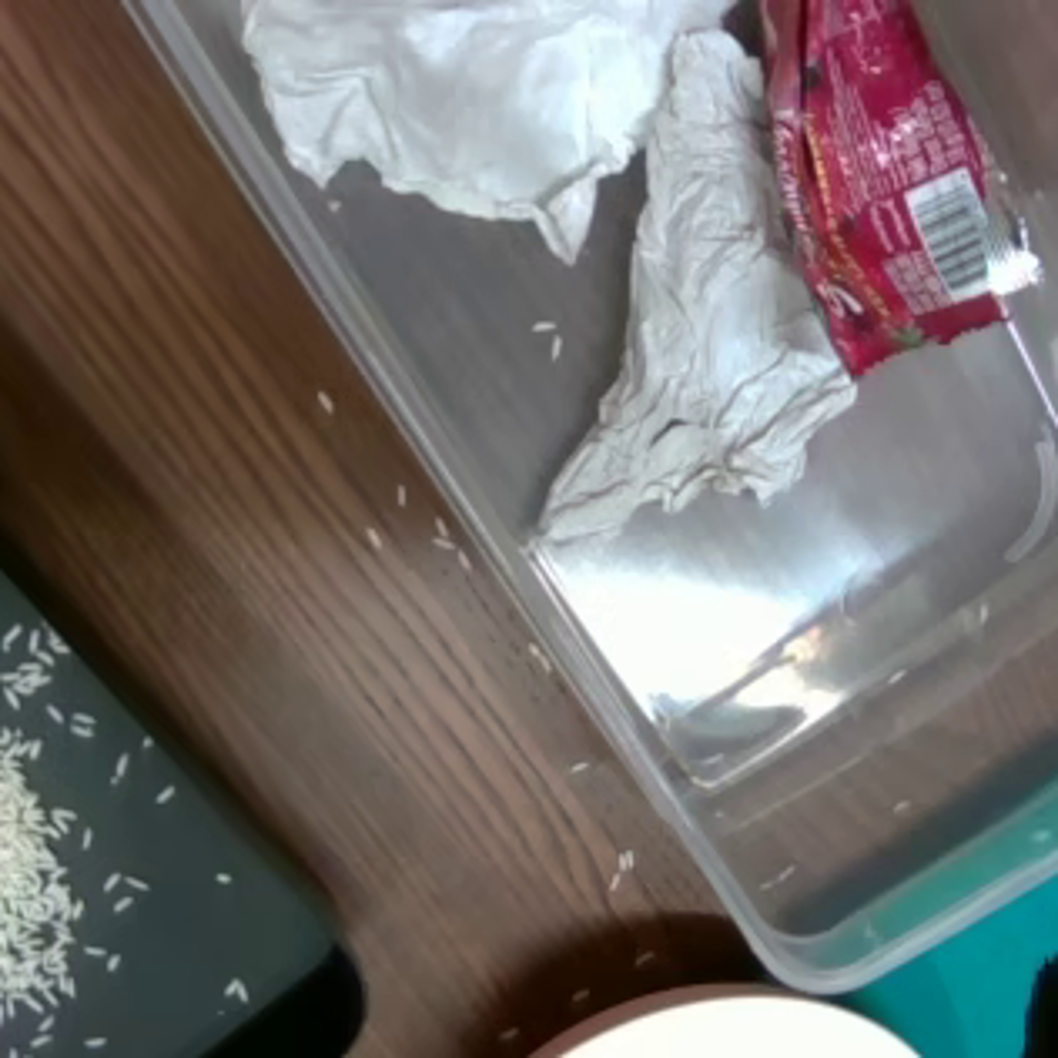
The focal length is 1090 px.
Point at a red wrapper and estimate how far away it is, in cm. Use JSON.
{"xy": [885, 165], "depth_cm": 28.3}
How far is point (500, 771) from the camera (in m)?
0.339
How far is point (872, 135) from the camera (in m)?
0.282
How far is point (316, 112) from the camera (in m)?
0.274
